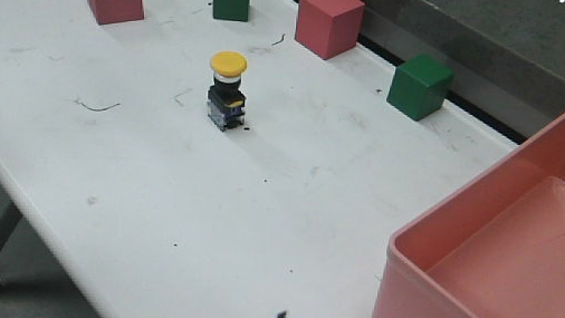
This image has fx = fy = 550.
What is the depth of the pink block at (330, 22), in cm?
70.1
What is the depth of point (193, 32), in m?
0.726
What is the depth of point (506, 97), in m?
0.621
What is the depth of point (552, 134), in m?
0.508
